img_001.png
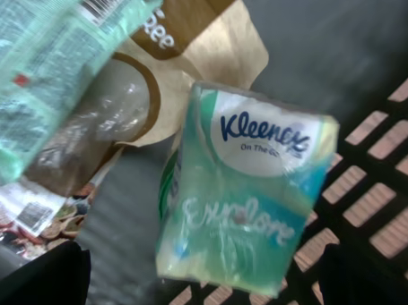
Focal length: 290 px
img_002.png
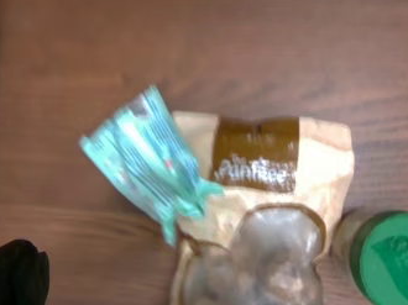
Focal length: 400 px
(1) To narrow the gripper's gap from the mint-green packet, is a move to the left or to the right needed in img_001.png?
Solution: left
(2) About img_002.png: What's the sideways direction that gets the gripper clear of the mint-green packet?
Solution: right
